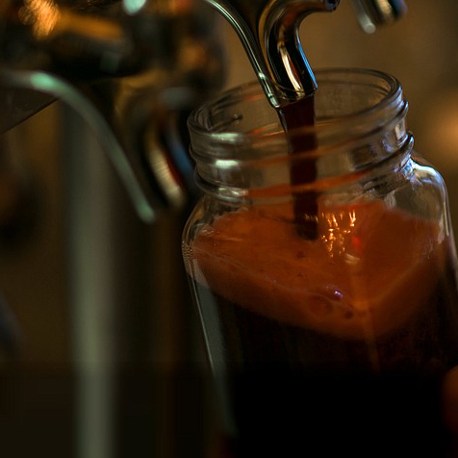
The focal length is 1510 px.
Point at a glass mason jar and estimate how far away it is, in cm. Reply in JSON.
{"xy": [325, 272], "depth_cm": 47.4}
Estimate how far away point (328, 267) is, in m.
0.474
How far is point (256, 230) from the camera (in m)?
0.485
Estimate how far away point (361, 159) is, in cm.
48.5
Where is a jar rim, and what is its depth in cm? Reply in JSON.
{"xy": [274, 136], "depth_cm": 47.4}
